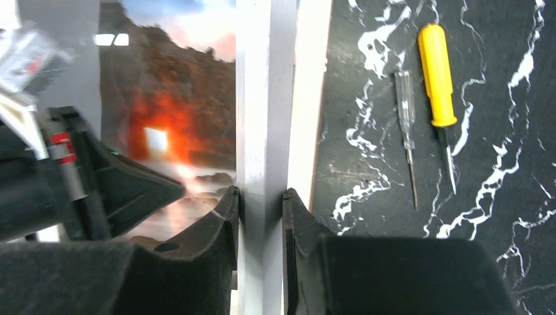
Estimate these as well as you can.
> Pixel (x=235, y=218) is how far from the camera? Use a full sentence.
The distance from the camera to pixel (x=235, y=218) is 9.8 centimetres.
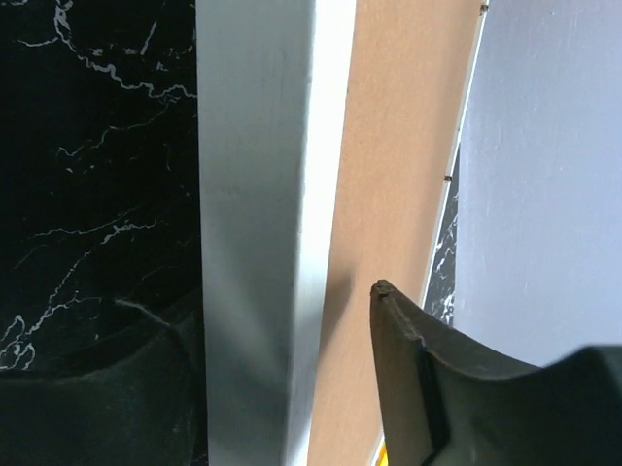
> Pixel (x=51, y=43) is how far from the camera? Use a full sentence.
The distance from the camera to pixel (x=51, y=43) is 15.5 centimetres.
